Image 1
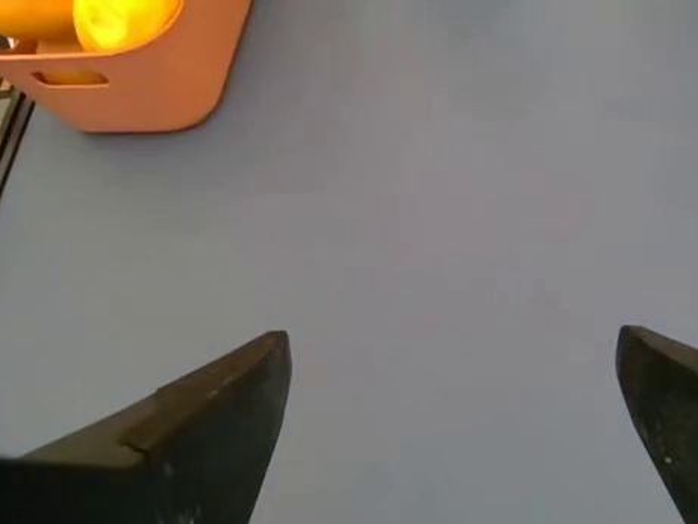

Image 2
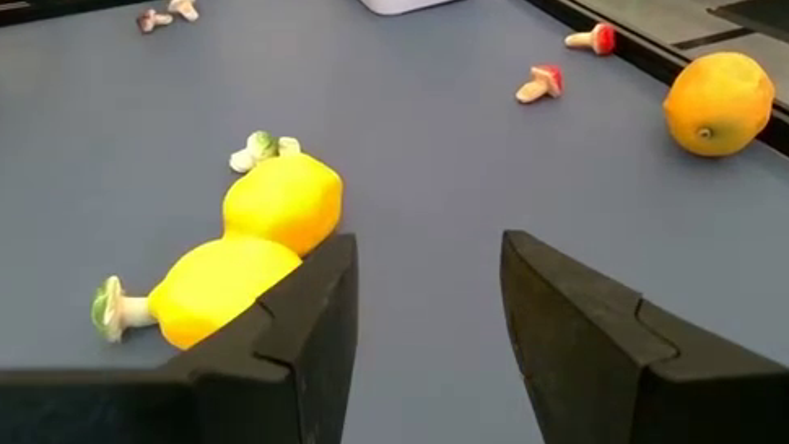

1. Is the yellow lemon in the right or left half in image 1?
left
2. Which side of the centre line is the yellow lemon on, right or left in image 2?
right
